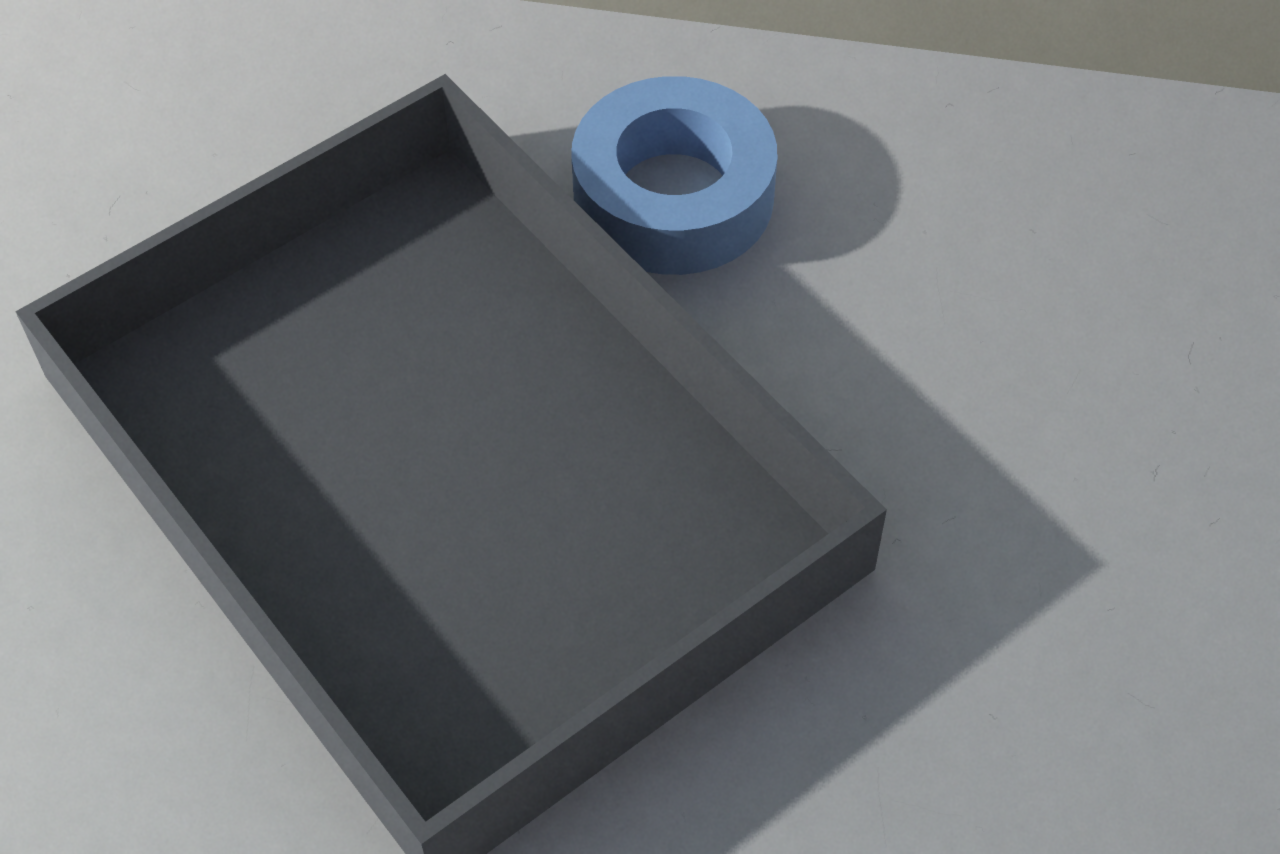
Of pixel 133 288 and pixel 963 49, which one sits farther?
pixel 963 49

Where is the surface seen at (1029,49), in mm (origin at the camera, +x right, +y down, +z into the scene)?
(173, -168, 842)

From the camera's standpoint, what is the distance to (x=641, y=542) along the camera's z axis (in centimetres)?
47.0

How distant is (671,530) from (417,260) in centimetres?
11.1

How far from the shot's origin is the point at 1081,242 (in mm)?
527

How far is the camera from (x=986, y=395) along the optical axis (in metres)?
0.498

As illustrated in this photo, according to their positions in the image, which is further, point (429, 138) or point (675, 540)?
point (429, 138)

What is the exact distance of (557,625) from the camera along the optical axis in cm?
45.7

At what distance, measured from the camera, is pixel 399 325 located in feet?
1.667

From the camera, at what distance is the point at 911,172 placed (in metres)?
0.541

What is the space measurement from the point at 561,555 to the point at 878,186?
0.150m

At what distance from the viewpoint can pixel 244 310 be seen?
1.677 ft

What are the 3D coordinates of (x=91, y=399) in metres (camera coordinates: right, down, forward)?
(-0.134, -0.007, 0.464)

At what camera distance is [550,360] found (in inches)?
19.74

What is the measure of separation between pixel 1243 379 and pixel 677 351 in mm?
151

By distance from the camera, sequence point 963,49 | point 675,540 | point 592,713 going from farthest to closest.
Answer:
point 963,49, point 675,540, point 592,713

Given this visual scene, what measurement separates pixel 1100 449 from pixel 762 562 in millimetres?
95
